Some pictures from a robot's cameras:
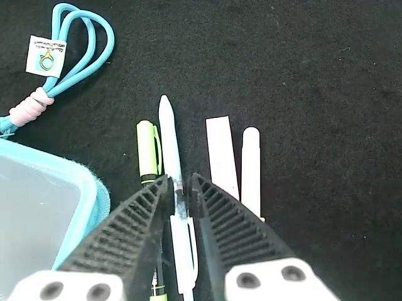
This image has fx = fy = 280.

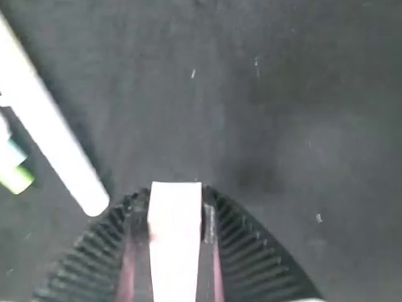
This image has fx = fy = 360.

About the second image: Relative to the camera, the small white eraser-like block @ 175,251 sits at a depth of 12.6 cm.
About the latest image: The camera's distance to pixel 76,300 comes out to 8.2 cm.
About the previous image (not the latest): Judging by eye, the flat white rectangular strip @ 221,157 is 19.8 cm from the camera.
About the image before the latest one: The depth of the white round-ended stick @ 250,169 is 19.5 cm.
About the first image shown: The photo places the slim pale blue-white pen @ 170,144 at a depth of 20.0 cm.
